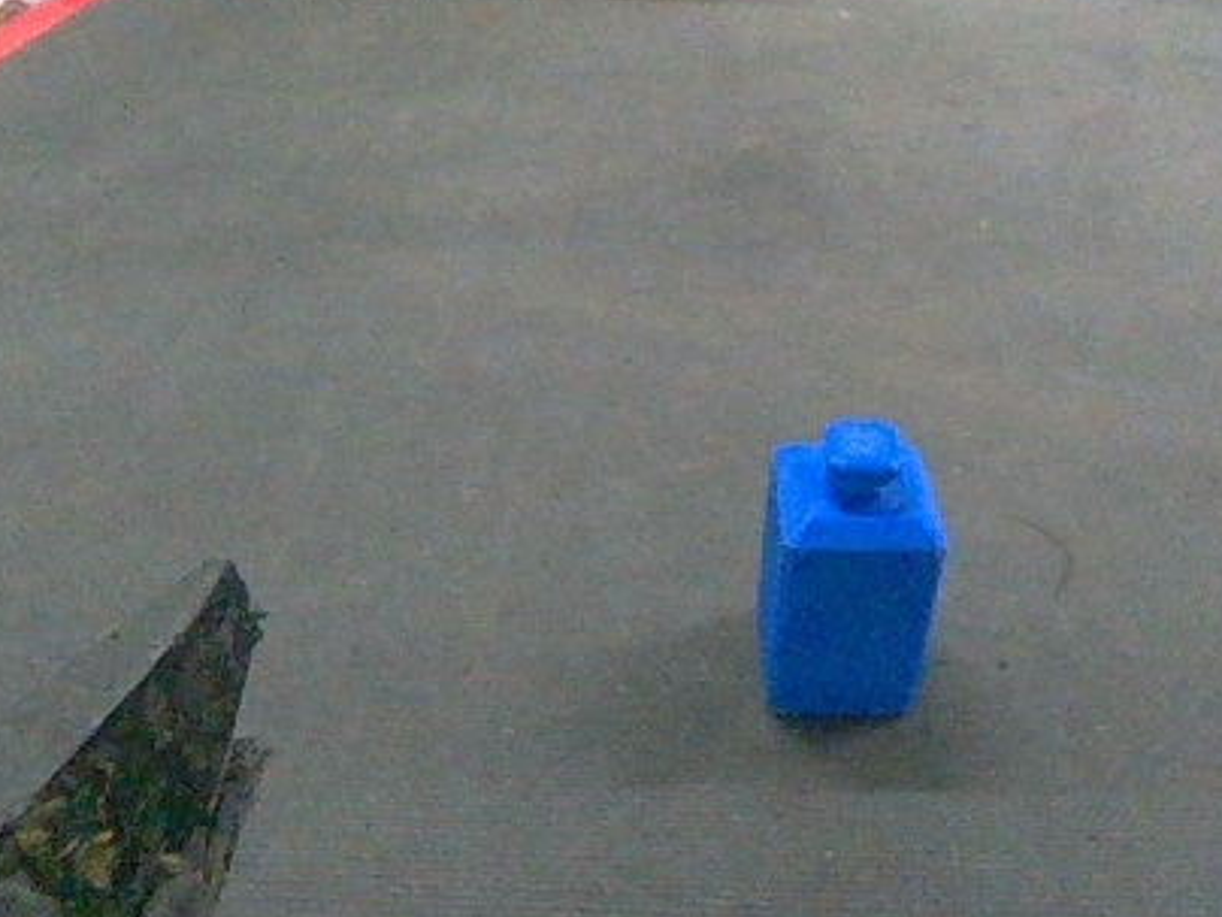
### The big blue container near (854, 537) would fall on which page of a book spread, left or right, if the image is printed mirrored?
Left.

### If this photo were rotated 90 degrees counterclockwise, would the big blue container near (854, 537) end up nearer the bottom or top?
Top.

